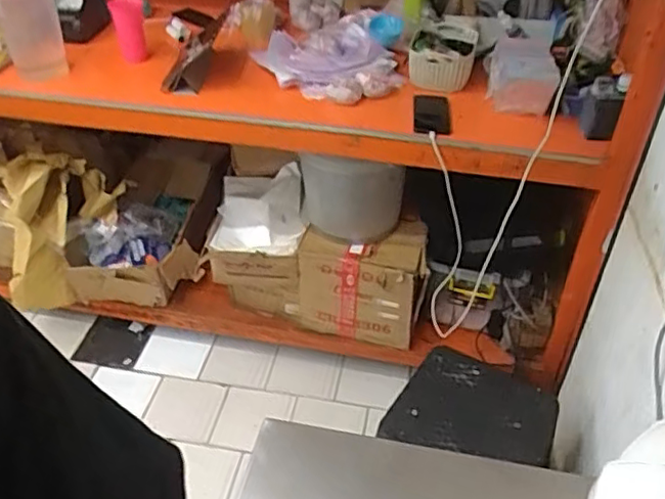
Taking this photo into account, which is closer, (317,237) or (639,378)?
(639,378)

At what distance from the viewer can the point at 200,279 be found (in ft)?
6.444

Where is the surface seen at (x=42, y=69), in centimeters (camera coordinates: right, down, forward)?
(-77.5, -48.3, 169.8)

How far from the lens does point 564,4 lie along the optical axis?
210.5cm

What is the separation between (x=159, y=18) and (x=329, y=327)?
1.133 metres

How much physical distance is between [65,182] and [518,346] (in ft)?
4.634

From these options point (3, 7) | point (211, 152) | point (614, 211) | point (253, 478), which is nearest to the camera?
point (253, 478)

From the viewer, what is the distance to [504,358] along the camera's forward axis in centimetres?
178.1

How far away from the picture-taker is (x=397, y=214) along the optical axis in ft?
6.024

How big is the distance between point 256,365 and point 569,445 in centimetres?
97.4

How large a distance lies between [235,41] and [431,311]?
41.34 inches

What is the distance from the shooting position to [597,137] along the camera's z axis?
1381 mm

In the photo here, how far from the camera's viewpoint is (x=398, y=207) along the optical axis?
180.1 cm

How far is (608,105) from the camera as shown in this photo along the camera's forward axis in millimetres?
1382

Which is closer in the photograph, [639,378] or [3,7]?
[639,378]

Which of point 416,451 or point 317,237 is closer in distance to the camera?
point 416,451

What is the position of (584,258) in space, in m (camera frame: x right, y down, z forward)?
(0.599, 0.021, 1.509)

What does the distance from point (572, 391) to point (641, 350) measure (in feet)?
0.658

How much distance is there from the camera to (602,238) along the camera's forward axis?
1444 millimetres

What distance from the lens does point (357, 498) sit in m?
0.696

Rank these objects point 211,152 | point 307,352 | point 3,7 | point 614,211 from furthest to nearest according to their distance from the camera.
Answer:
point 211,152
point 307,352
point 3,7
point 614,211

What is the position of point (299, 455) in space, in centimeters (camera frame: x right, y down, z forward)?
(-3.8, 23.7, 73.1)

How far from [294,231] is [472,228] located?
514 mm
